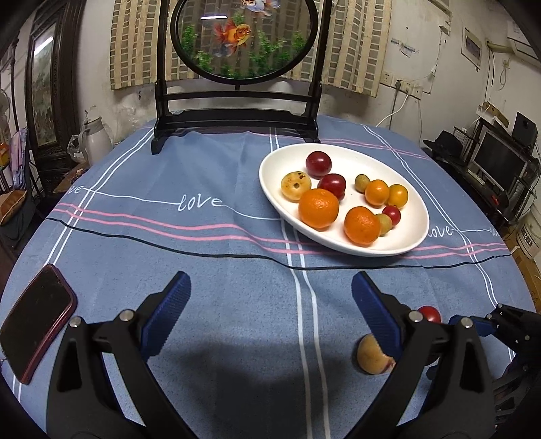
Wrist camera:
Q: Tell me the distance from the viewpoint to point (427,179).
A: 37.5 centimeters.
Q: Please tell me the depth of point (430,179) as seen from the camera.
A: 38.0 centimeters.
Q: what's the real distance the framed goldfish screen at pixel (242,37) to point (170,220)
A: 37.7 centimeters.
